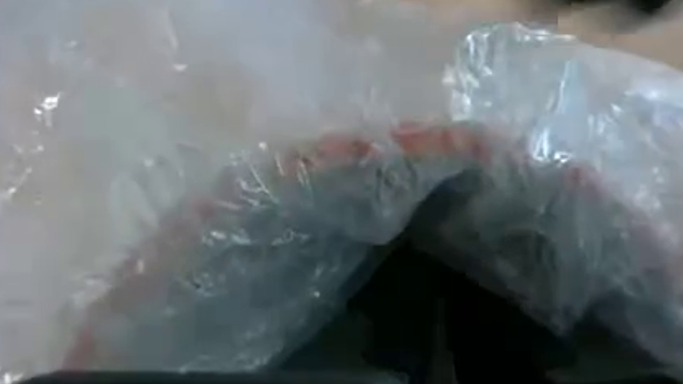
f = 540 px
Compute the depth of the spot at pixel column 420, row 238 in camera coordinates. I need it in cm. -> About 9.6 cm.
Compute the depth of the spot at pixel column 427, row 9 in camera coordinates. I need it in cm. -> About 10.1 cm.
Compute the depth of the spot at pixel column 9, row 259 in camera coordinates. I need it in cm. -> About 10.5 cm.
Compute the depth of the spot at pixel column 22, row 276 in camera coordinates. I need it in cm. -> About 10.5 cm.
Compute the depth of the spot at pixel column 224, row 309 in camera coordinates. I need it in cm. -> About 10.0 cm.
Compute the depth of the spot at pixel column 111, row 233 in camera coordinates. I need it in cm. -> About 10.3 cm.
